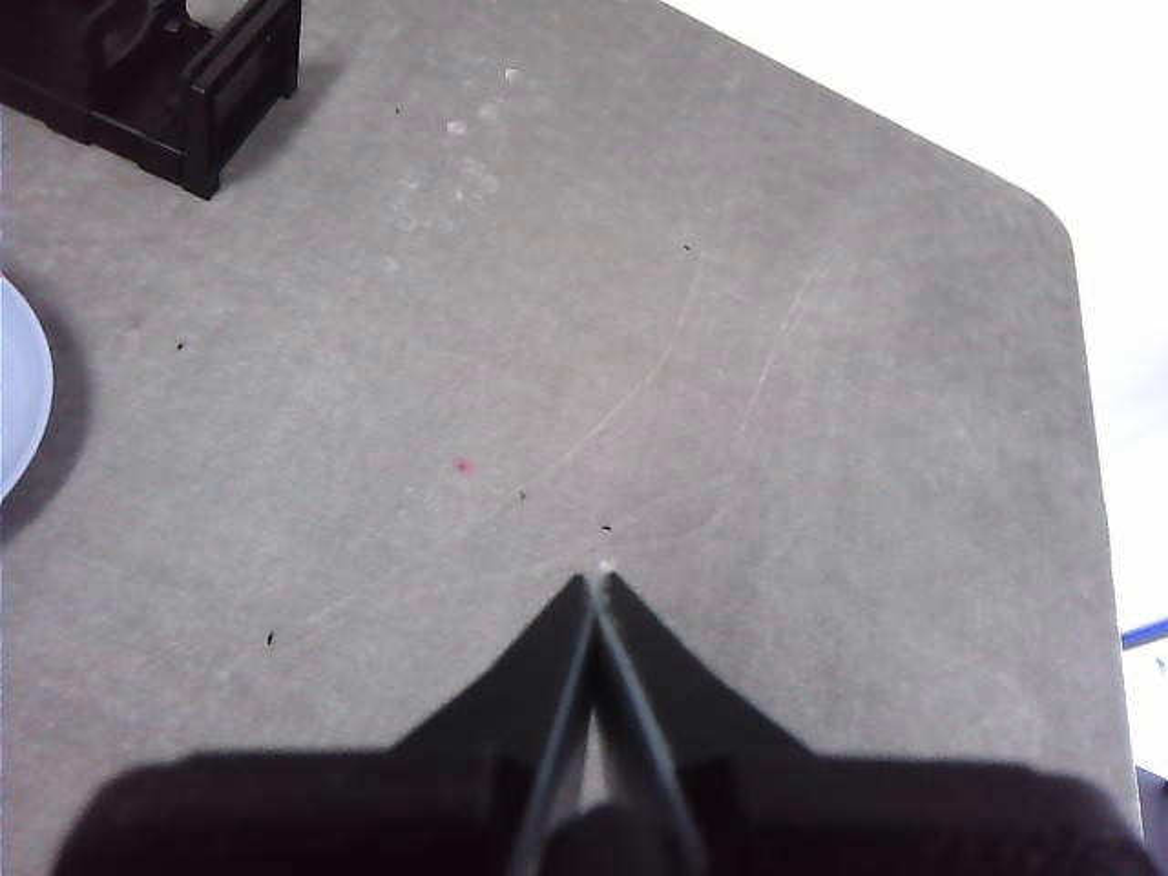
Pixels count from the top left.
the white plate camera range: 14.7 inches
